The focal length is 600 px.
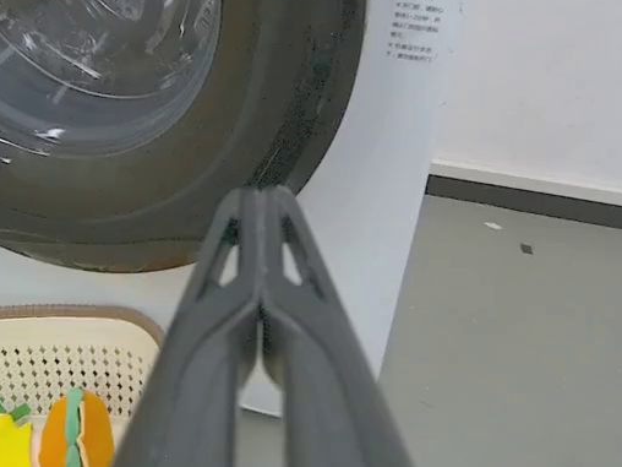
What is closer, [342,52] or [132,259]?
[342,52]

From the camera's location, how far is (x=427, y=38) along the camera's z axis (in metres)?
0.38

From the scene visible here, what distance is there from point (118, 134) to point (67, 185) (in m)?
0.06

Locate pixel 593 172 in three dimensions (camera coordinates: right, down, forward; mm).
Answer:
(431, -96, 962)

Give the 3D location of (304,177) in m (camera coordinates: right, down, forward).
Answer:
(-0.005, -0.038, 0.407)

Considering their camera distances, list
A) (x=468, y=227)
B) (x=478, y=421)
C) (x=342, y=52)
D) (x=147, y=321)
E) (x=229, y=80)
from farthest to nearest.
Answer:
(x=468, y=227) → (x=478, y=421) → (x=147, y=321) → (x=229, y=80) → (x=342, y=52)

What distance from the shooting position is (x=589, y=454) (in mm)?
696

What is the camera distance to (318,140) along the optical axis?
38.6 centimetres

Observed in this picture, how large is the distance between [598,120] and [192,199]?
2.299ft

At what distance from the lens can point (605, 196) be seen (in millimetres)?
978

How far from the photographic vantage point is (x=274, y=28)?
1.175 ft

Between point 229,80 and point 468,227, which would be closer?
point 229,80

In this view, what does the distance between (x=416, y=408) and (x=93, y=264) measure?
40.7cm

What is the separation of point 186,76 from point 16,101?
169 millimetres

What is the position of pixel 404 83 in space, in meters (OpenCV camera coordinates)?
(0.062, -0.099, 0.400)

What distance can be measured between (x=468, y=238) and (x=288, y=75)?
657mm

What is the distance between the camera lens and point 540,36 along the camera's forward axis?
2.773 ft

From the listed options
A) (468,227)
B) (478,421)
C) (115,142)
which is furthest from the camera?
(468,227)

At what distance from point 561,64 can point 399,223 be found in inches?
21.19

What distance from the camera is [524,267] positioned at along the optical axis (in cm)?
92.8

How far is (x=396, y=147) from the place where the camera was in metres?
0.43

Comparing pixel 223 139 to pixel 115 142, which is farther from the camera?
pixel 115 142

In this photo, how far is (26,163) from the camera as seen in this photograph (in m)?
0.48
